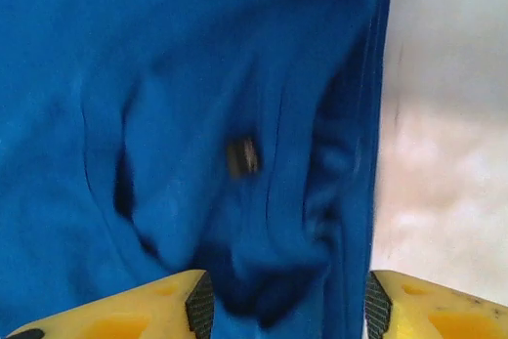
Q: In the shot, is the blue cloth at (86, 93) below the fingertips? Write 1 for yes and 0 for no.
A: 0
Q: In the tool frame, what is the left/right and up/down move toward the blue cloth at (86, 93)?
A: left: 0.086 metres, then up: 0.021 metres
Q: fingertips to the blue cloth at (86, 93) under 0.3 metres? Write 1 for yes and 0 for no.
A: 1
